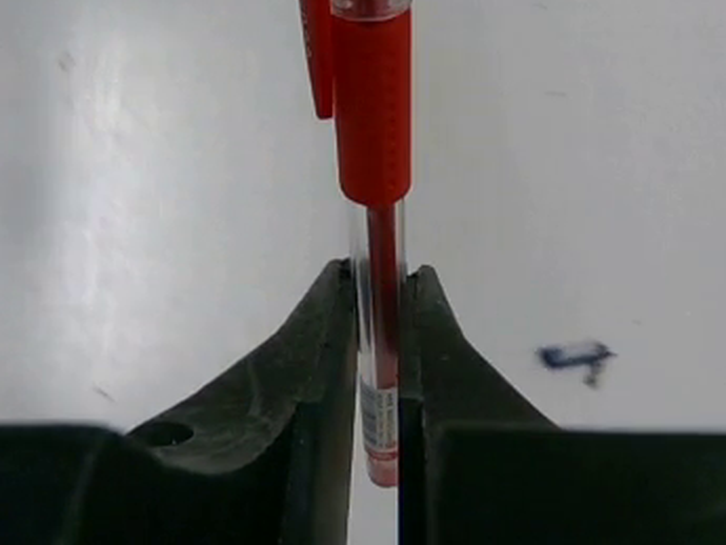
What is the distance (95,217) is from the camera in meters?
0.404

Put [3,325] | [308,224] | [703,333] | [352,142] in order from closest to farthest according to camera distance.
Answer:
[352,142], [3,325], [308,224], [703,333]

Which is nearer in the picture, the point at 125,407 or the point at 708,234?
the point at 125,407

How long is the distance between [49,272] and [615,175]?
0.342 m

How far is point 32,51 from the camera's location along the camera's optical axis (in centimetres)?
40.9

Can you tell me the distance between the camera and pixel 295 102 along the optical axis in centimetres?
45.4

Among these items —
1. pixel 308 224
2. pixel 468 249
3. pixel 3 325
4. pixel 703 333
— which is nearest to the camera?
pixel 3 325

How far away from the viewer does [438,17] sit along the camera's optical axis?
50.1 centimetres

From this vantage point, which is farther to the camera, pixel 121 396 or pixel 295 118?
pixel 295 118

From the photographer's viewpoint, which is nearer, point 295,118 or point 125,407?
point 125,407

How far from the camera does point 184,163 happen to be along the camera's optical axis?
0.424m

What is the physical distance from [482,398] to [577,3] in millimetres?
517

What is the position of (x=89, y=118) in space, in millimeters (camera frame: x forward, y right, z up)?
(412, -136, 77)

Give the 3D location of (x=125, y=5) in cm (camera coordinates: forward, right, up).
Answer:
(43.1, -12.6, 14.1)

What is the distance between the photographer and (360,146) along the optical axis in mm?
110

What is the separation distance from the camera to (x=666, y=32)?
57.1 centimetres

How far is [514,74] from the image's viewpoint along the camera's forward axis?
1.685ft

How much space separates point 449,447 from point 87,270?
386mm

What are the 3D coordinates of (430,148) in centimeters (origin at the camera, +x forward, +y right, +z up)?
(48.0, 4.0, 7.3)

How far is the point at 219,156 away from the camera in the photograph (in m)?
0.433

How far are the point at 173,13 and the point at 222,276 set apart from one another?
0.146 m

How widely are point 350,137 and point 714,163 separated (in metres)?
0.519

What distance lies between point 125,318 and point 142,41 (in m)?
0.145
